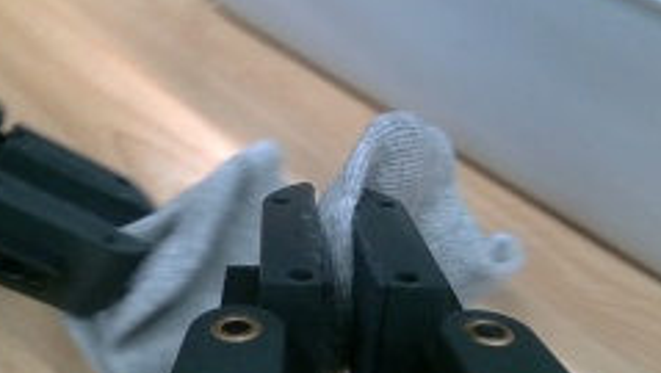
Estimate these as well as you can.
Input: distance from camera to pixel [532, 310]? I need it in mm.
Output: 172 mm or so.
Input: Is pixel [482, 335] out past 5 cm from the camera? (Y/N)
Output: Y.
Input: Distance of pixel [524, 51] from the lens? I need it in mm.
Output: Its depth is about 161 mm.
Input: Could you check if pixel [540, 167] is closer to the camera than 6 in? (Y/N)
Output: N.
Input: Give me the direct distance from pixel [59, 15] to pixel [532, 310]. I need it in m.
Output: I get 0.202 m.
